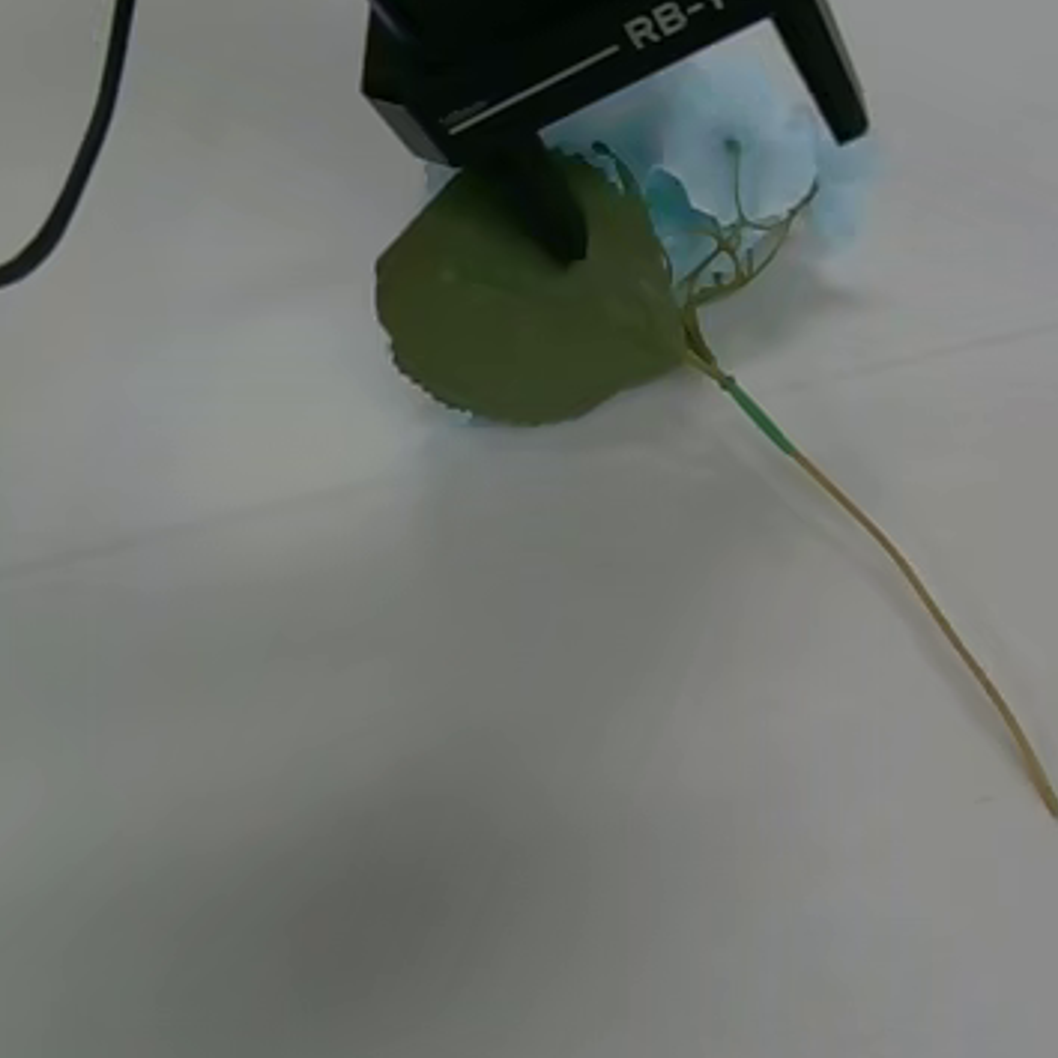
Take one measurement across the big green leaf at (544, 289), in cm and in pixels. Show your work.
Actual span ≈ 9.2 cm
Edge pixels: (386, 329), (664, 259)
Apparent span = √((664 − 386)² + (329 − 259)²) = 287 px
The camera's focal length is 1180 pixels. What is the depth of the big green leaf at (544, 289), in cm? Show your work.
Distance = focal length × actual span / apparent span = 1180 × 9.2 / 287 = 37.8 cm
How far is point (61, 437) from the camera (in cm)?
42.8
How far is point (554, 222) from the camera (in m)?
0.346
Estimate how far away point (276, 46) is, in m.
0.495
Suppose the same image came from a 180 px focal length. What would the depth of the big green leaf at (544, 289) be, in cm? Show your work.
Distance = focal length × actual span / apparent span = 180 × 9.2 / 287 = 5.8 cm
